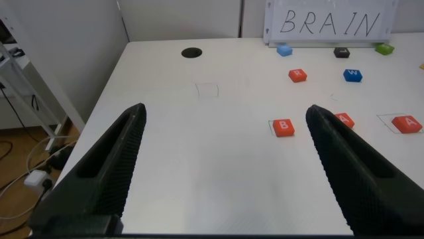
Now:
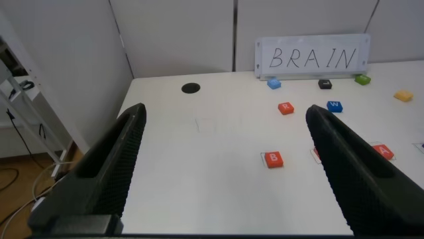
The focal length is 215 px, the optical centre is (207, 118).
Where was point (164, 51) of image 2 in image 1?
[163, 11]
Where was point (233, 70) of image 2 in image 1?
[239, 36]
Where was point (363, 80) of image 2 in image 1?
[385, 49]
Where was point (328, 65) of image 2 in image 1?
[346, 32]
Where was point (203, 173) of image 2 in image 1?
[203, 140]
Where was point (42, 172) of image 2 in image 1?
[36, 145]
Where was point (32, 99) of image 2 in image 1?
[22, 67]
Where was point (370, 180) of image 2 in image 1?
on the gripper
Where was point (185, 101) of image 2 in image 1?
[185, 66]
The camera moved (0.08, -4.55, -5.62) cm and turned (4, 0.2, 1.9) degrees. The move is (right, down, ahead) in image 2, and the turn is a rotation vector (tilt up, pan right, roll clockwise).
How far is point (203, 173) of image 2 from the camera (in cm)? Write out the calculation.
In image 1: (203, 140)
Lens distortion: small
With the camera's turn undone = (203, 140) rotated by (-4, -0.2, -1.9) degrees = (203, 155)
Parallax in y = 155 - 173 = -18 px
Pixels from centre = 155 - 118 = 37 px
Depth = (focal length * move down - pixels from centre * move ahead) / parallax = (215 * (-4.55) - 37 * (-5.62)) / (-18) = (-978.25 - (-207.94)) / (-18) = -770.31 / (-18) = 42.8 cm
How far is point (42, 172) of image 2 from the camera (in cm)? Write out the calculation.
In image 1: (36, 145)
Lens distortion: small
With the camera's turn undone = (36, 145) rotated by (-4, -0.2, -1.9) degrees = (34, 166)
Parallax in x = 34 - 42 = -8 px, too small to triangulate
Depth by eye: about 130.6 cm
